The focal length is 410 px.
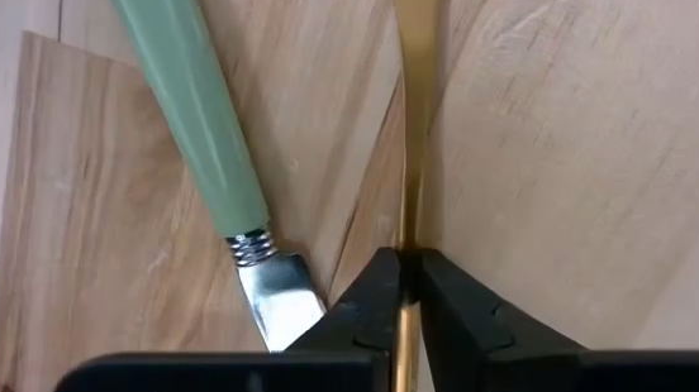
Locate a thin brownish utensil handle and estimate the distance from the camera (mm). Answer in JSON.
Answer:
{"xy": [412, 105], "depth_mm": 95}

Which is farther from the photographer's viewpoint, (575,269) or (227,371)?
(575,269)

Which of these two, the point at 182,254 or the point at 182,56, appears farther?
the point at 182,254

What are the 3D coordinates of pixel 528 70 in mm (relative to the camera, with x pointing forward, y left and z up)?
(91, -41, 29)

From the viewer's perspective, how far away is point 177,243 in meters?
0.107

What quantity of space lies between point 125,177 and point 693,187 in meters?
0.140

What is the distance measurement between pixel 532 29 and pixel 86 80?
10.3 cm

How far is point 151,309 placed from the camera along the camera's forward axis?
113mm

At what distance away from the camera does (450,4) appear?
89mm

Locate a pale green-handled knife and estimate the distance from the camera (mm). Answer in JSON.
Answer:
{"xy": [200, 130], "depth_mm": 90}

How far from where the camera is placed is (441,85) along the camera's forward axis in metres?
0.093

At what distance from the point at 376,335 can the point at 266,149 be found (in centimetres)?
5.6

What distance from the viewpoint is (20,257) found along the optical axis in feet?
0.368

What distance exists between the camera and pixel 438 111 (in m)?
0.095

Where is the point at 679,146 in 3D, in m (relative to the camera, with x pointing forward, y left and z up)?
(0.093, -0.079, 0.012)

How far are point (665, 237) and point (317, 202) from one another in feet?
0.292

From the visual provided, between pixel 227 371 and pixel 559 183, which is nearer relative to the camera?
pixel 227 371

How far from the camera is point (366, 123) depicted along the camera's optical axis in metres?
0.097

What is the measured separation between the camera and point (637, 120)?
92 millimetres
